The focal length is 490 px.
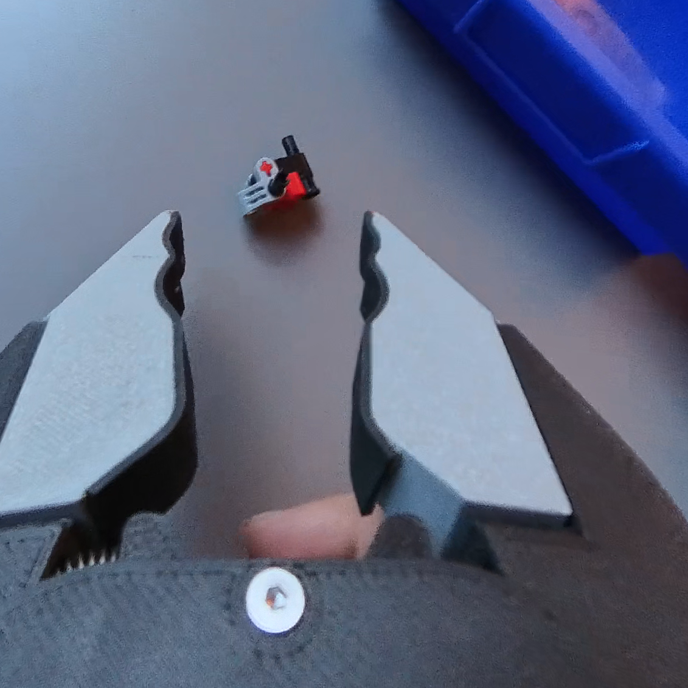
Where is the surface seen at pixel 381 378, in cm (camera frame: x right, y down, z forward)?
(0.5, 0.5, 8.4)

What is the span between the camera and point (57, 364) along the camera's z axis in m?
0.078

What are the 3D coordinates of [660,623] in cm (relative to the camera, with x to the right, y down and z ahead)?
(3.2, 2.8, 6.3)

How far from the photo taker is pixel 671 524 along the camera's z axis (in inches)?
2.84

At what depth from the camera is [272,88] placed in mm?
179

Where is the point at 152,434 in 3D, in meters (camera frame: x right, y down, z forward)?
(-0.028, 0.013, 0.071)

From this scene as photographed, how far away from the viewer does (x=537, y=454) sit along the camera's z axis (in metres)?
0.077

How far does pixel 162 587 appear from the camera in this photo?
0.175 ft

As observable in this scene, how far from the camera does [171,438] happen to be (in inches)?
2.80

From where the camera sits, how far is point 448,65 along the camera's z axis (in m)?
0.215

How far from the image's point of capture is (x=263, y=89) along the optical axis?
0.177 m

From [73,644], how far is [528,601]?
4.5 cm

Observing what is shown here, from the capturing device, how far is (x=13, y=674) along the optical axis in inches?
1.81
